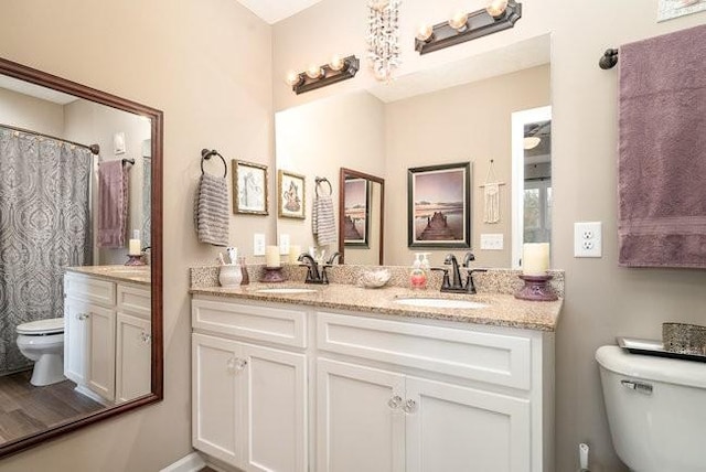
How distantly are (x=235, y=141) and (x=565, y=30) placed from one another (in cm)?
167

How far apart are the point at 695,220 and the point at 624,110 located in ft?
1.38

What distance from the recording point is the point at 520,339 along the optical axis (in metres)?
1.02

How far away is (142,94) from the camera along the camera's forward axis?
1662mm

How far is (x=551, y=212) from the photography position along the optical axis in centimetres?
147

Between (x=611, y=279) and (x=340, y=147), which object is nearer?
(x=611, y=279)

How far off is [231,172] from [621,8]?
1887 millimetres

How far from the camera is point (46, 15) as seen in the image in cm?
136

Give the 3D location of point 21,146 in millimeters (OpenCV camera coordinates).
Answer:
(-1181, -320, 1291)

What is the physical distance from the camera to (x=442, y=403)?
115 cm

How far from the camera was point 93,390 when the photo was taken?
150cm

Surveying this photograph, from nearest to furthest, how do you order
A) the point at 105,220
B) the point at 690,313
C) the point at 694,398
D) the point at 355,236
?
the point at 694,398 < the point at 690,313 < the point at 105,220 < the point at 355,236

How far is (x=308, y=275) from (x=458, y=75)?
51.9 inches

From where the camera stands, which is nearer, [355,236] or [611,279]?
[611,279]

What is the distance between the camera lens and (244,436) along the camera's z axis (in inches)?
62.9

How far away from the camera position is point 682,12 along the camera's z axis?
1230mm

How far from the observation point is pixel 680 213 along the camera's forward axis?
116 centimetres

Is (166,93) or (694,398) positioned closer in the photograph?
(694,398)

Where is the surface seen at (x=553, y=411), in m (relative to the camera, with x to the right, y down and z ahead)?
(0.74, 0.65, 1.34)

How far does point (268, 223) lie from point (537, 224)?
1513 millimetres

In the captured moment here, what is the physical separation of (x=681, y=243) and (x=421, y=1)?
150 cm

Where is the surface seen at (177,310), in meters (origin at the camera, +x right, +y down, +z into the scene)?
(-0.88, 0.37, 1.80)

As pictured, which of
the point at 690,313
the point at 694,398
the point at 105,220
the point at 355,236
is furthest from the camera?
the point at 355,236
